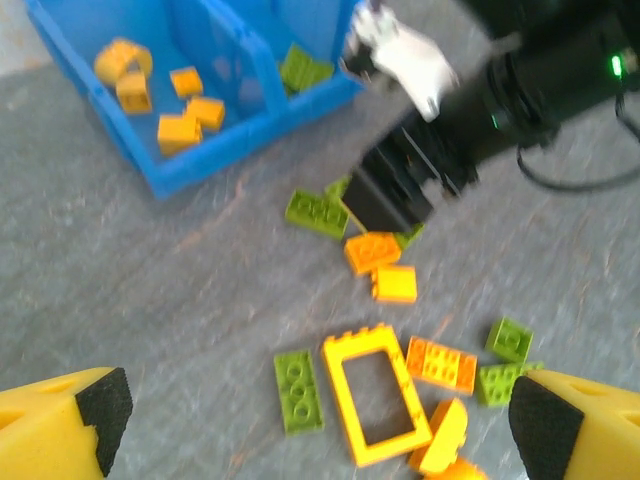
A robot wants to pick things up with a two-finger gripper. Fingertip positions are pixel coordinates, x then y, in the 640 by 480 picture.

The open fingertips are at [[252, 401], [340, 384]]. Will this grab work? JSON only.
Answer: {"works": false, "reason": "blocked"}

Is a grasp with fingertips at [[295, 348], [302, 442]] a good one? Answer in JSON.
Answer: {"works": true}

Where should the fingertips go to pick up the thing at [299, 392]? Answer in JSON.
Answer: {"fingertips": [[289, 345], [303, 445]]}

